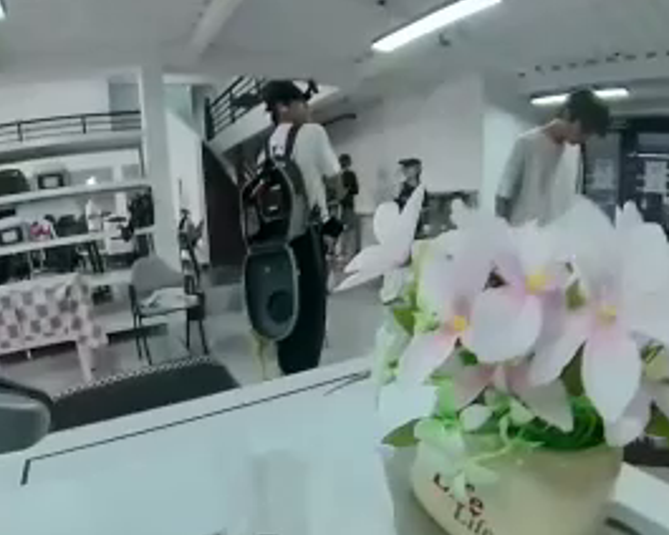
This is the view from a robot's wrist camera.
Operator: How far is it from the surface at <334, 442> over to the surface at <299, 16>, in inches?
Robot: 155.2
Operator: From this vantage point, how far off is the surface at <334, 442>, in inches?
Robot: 15.1
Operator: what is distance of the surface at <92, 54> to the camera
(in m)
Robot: 3.182
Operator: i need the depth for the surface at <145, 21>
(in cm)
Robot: 300.6
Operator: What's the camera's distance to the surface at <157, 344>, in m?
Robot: 3.081
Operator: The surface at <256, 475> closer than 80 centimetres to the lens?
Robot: yes
